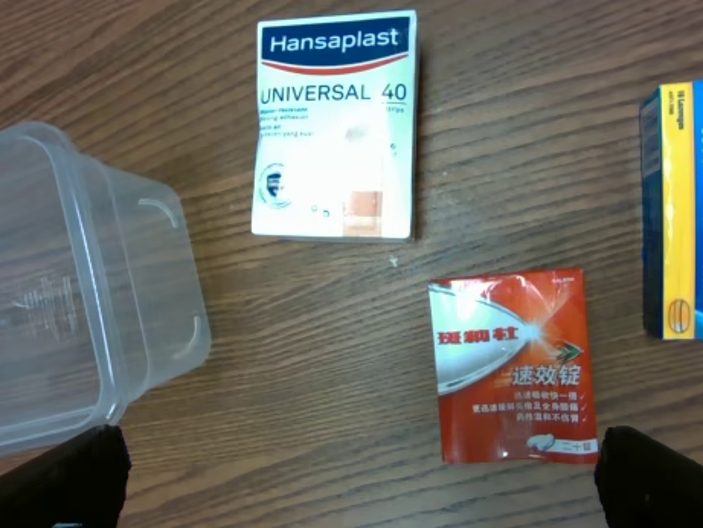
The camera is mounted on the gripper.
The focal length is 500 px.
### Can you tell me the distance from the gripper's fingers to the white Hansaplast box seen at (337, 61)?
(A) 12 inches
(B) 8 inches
(B) 8 inches

